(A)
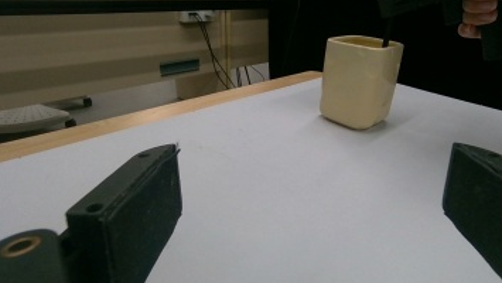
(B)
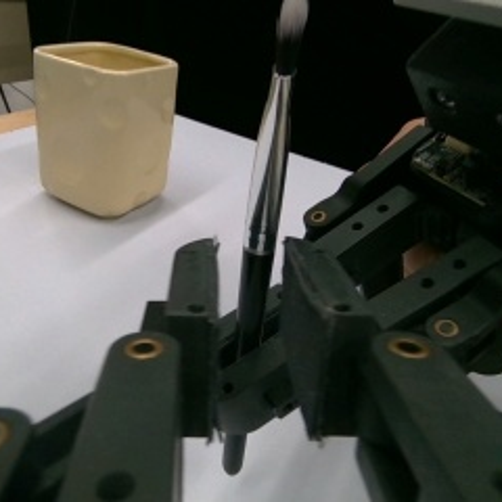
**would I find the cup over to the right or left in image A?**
right

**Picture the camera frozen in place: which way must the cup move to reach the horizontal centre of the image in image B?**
right

